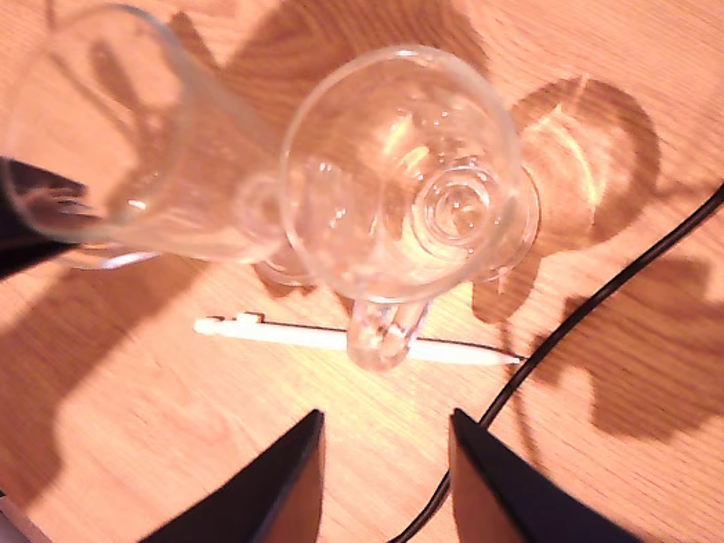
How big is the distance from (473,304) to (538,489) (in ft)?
0.554

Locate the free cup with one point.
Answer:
[402, 170]

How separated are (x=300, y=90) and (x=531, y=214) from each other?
0.118 meters

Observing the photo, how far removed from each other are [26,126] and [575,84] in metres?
0.274

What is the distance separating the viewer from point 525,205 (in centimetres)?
25.4

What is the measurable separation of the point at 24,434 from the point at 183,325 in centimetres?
11.7

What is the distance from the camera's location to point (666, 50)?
23.8 cm

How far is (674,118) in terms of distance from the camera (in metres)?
0.236

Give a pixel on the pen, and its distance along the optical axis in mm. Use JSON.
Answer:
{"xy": [312, 336], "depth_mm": 280}

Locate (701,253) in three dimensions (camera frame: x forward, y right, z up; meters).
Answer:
(0.232, 0.126, 0.007)

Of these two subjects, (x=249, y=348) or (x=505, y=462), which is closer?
(x=505, y=462)

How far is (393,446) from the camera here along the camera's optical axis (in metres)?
0.272

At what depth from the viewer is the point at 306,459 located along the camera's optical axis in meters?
0.106

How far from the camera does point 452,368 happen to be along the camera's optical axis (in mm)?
263

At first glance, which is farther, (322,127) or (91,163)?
(91,163)

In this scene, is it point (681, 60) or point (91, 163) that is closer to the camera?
point (681, 60)

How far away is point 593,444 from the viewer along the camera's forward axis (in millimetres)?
244

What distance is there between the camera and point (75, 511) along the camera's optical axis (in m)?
0.329

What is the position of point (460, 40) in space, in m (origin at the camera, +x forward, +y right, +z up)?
(0.264, 0.041, 0.096)
